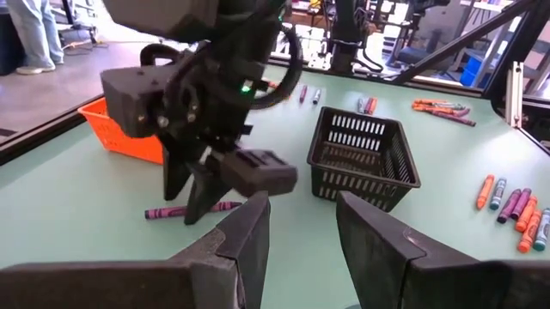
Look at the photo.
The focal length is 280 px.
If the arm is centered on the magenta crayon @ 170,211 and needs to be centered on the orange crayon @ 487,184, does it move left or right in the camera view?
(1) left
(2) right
2

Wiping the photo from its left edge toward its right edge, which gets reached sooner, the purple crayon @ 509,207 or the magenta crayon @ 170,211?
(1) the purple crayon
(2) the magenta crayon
2

